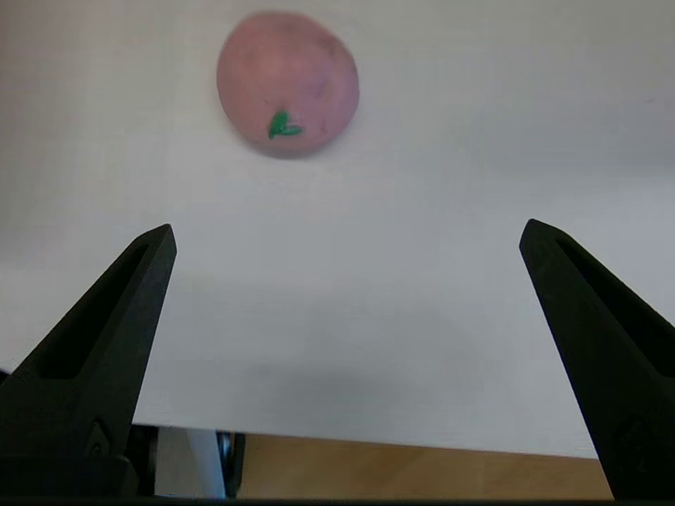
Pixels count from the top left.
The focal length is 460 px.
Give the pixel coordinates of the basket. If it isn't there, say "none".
none
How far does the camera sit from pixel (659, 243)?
Approx. 314 mm.
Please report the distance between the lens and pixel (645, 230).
Approx. 312 mm.
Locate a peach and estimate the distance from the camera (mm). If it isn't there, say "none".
(287, 85), 228 mm
